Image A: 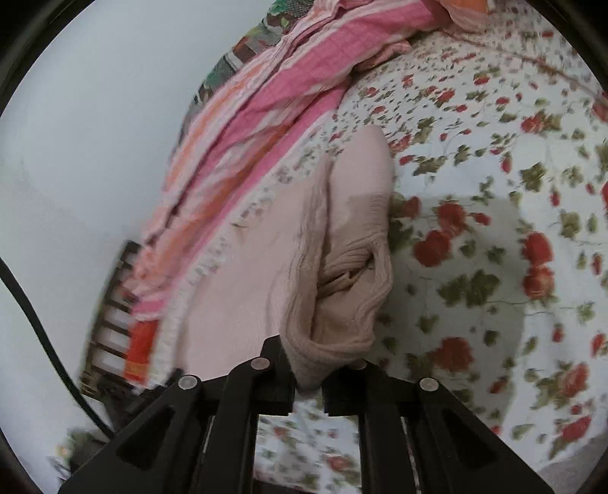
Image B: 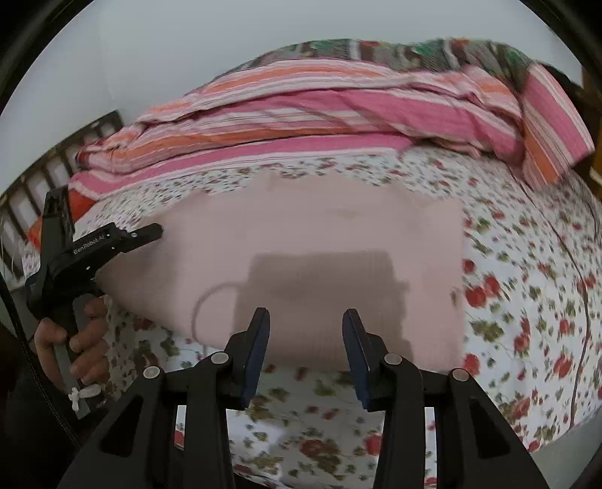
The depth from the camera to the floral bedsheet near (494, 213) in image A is 9.4 cm.
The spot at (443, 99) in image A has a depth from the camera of 15.6 cm.
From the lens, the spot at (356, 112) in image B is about 41.8 cm away.
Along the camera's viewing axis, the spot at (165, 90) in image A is 49.9 cm out.
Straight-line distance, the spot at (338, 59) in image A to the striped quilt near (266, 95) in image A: 15.7 cm.
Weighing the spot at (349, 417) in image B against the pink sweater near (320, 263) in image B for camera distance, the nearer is the spot at (349, 417) in image B.
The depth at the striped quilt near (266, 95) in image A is 37.4 cm.
